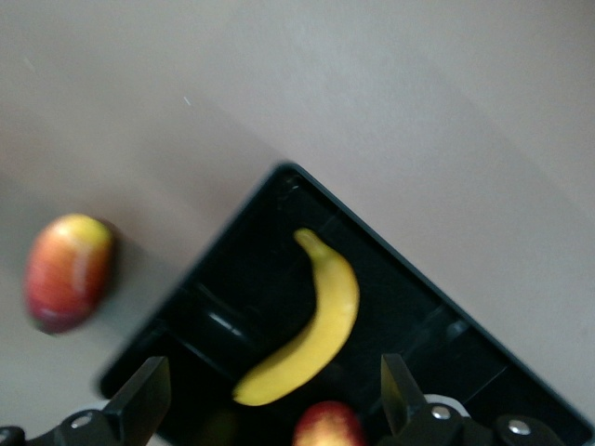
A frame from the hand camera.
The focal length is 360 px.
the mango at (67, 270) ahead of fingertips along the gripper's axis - 6.1 inches
